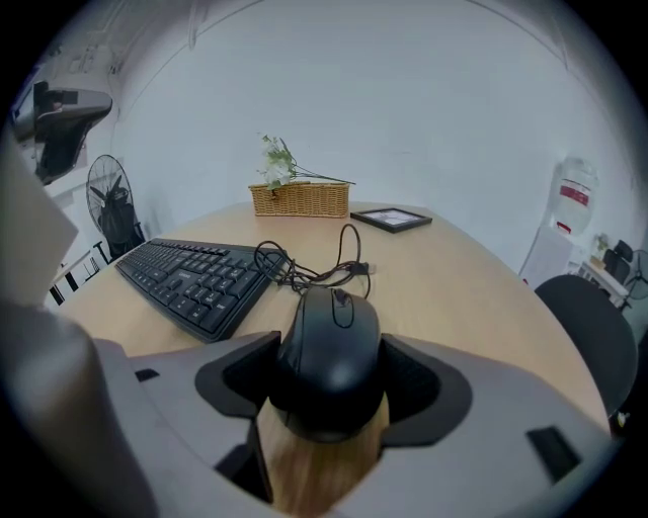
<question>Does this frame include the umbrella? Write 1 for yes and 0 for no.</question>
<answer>0</answer>
<question>Locate the black keyboard and estimate the distance from the camera (centimeters).</question>
<answer>(193,278), 14.5 cm</answer>
<question>Is the distance from the camera to point (310,164) greater than the distance to the black wired mouse? Write 1 for yes and 0 for no.</question>
<answer>1</answer>
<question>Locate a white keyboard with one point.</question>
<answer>I can't tell, because I don't see any white keyboard.</answer>
<question>Point to a wicker basket.</question>
<answer>(301,199)</answer>
